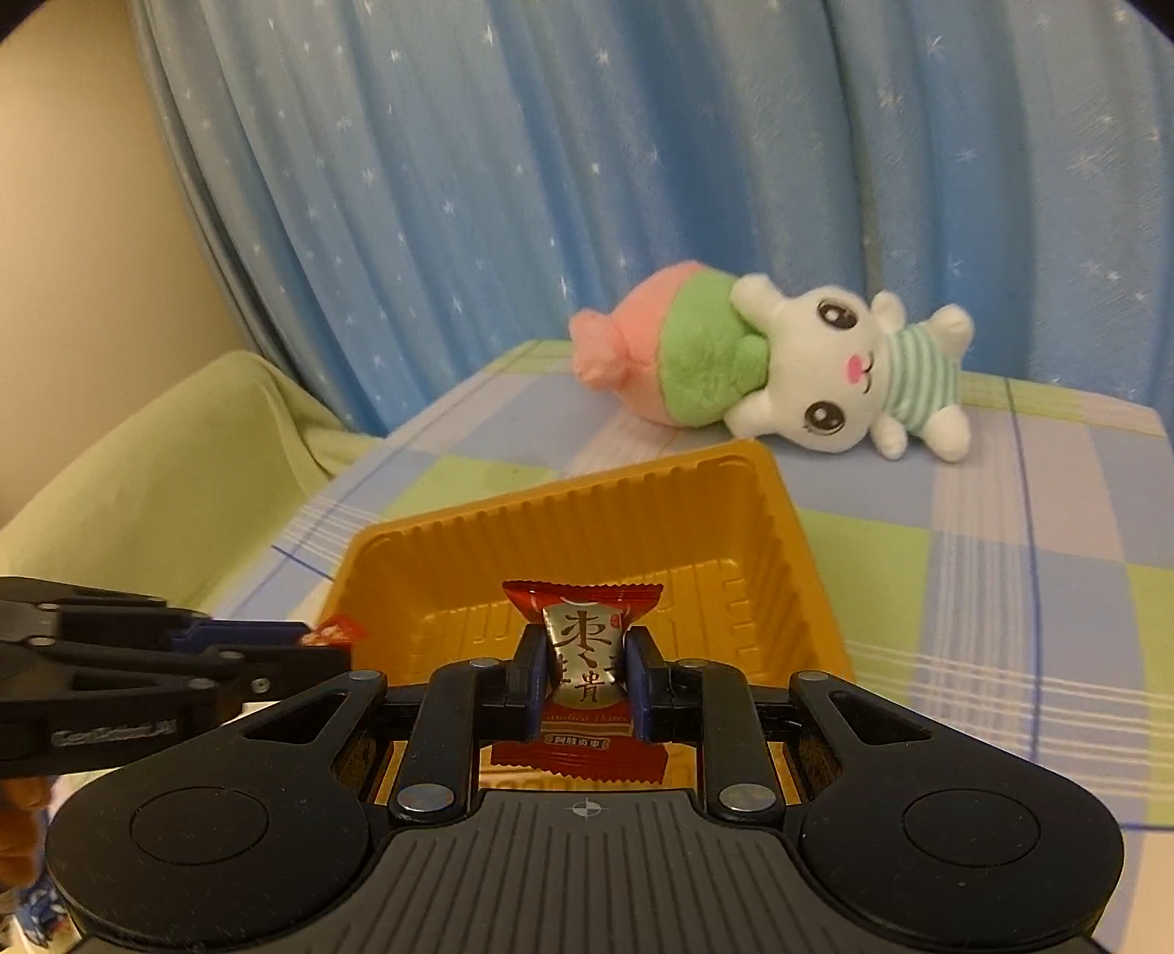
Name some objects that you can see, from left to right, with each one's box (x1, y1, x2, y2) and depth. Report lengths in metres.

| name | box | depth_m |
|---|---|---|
| light green chair | [0, 352, 377, 609] | 1.033 |
| orange plastic bin | [322, 441, 851, 685] | 0.318 |
| white plush toy | [725, 274, 974, 462] | 0.339 |

